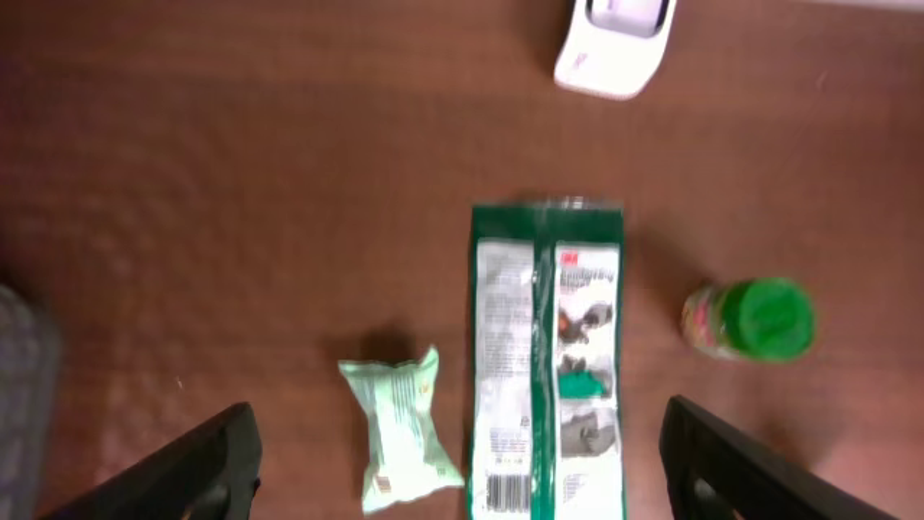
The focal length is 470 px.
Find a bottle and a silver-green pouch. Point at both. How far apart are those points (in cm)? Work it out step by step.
Bottle: at (748, 318), depth ≈ 36.7 cm
Silver-green pouch: at (412, 470), depth ≈ 36.1 cm
Gap in the image plane ≈ 28.9 cm
Depth gap = 36.7 − 36.1 = 0.6 cm
Total distance = √(gap in the image plane² + depth gap²) = √(28.9² + 0.6²) = 28.9 cm
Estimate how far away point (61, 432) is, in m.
0.366
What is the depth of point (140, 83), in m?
0.416
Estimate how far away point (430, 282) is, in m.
0.423
